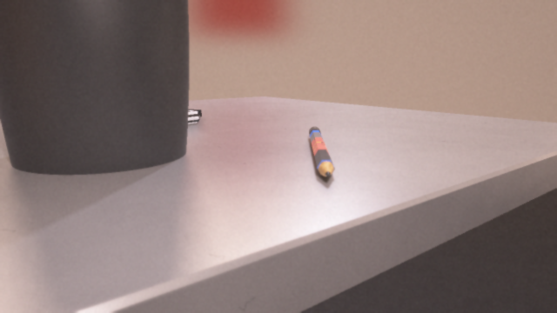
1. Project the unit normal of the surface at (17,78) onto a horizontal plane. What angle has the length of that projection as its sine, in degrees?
87°
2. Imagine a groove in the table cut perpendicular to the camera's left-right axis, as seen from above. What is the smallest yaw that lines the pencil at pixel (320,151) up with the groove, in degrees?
2°
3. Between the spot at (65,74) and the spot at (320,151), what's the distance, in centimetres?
14.5cm
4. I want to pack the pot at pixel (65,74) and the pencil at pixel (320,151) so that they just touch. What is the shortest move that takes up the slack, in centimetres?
8.5cm
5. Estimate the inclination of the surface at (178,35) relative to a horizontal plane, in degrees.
89°
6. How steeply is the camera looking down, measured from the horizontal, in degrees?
12°
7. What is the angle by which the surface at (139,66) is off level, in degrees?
88°
